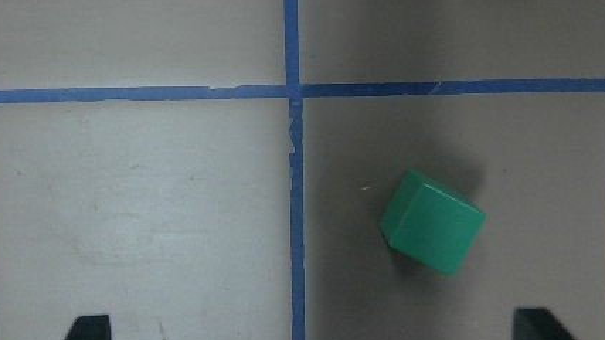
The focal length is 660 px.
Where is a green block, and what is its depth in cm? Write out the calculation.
Pixel: (430, 223)
Edge pixels: (390, 202), (471, 243)
Apparent size = sqrt((471 - 390)^2 + (243 - 202)^2) = 91 px
True size ≈ 5.9 cm
Distance = focal length * true size / apparent size = 660 * 5.9 / 91 = 42.8 cm
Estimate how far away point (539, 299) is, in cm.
48.9
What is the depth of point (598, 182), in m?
0.480
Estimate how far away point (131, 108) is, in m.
0.482
